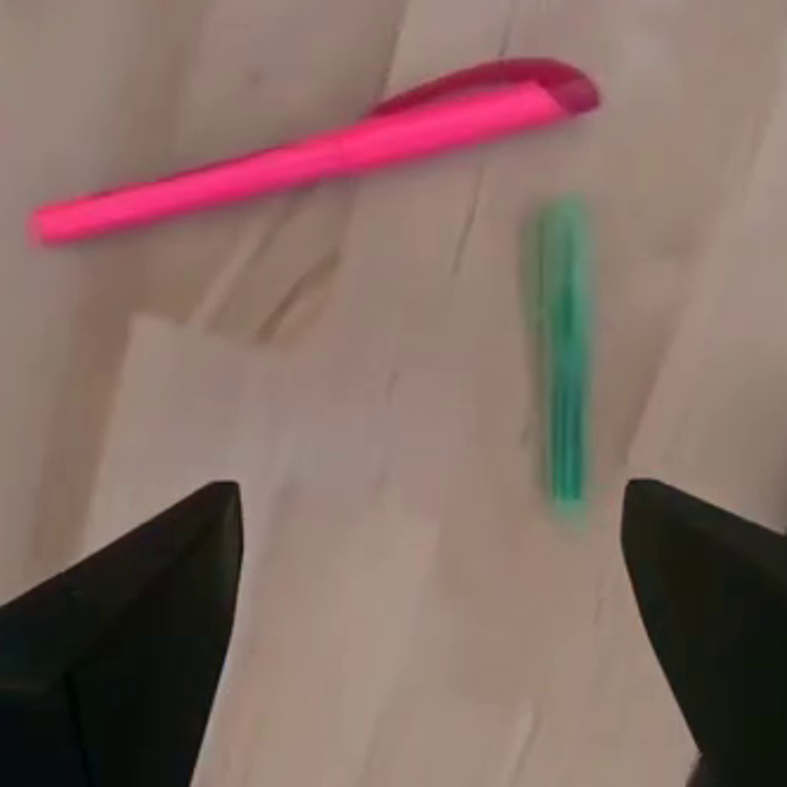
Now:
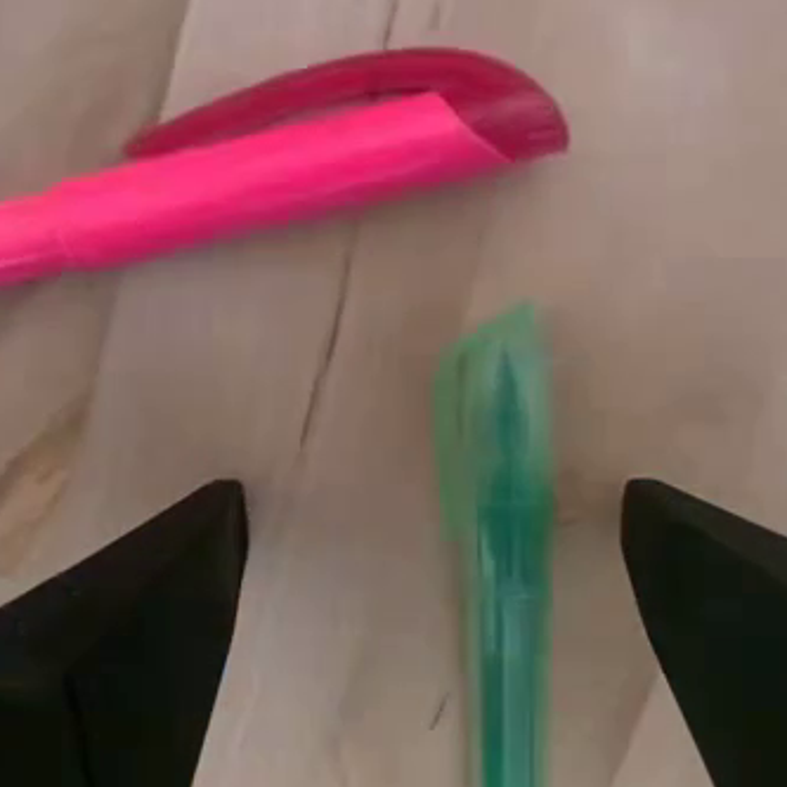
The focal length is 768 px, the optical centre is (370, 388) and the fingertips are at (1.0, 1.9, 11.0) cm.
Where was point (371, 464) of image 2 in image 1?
[490, 281]
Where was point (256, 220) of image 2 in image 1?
[442, 146]
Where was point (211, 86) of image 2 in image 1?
[415, 74]
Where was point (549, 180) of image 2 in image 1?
[589, 124]
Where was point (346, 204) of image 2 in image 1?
[488, 137]
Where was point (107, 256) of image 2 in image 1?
[357, 168]
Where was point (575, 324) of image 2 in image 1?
[601, 202]
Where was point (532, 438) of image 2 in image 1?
[579, 265]
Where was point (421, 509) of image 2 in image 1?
[516, 306]
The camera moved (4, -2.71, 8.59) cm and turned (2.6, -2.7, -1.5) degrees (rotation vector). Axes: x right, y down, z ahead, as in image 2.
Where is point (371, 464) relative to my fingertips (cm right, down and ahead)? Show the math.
Match in image 1: (490, 281)
Lens distortion: small
Corrected for the turn = (490, 281) rotated by (-2.6, 2.7, 1.5) degrees = (529, 319)
Parallax in x = 529 - 371 = 158 px
Pixels from centre = 529 - 370 = 159 px
Depth = (focal length * move right - pixels from centre * move ahead) / parallax = (768 * 4 - 159 * 8.59) / 158 = (3072 - 1365.81) / 158 = 1706.19 / 158 = 10.8 cm
Right of the camera = (x - centre x) * depth / focal length = (371 - 370) * 10.8 / 768 = 0.0 cm
Down from the camera = (y - centre y) * depth / focal length = (464 - 388) * 10.8 / 768 = 1.1 cm
Offset = (right, down, depth) - fingertips = (0.0, 1.1, 10.8) - (1.0, 1.9, 11.0) = (-1.0, -0.8, -0.2) cm
Between the fingers? yes
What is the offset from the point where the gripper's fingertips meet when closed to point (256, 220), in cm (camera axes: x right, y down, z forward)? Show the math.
Match in image 1: (442, 146)
Lens distortion: small
Corrected for the turn = (442, 146) rotated by (-2.6, 2.7, 1.5) degrees = (483, 185)
Parallax in x = 483 - 256 = 227 px
Pixels from centre = 483 - 370 = 113 px
Depth = (focal length * move right - pixels from centre * move ahead) / parallax = (768 * 4 - 113 * 8.59) / 227 = (3072 - 970.67) / 227 = 2101.33 / 227 = 9.3 cm
Right of the camera = (x - centre x) * depth / focal length = (256 - 370) * 9.3 / 768 = -1.4 cm
Down from the camera = (y - centre y) * depth / focal length = (220 - 388) * 9.3 / 768 = -2.0 cm
Offset = (right, down, depth) - fingertips = (-1.4, -2.0, 9.3) - (1.0, 1.9, 11.0) = (-2.4, -3.9, -1.7) cm
Between the fingers? no
